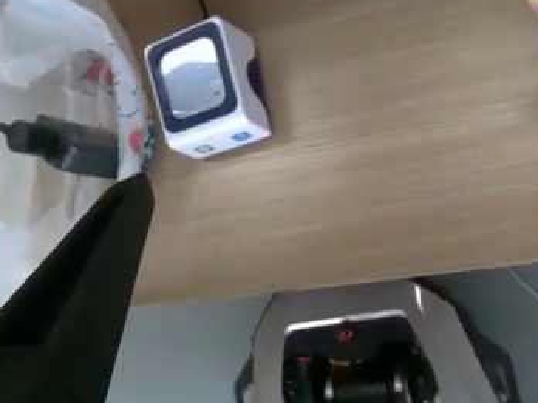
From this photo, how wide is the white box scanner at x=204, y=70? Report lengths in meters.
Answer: 0.106 m
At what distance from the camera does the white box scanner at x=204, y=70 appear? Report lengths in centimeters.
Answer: 48.3 cm
